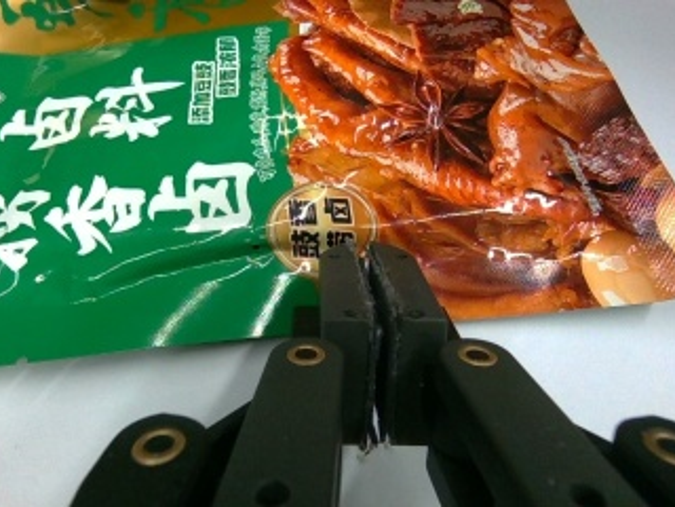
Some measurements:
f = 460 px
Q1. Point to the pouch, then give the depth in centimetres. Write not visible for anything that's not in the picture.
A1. (140, 201), 12 cm

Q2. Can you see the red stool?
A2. Nope

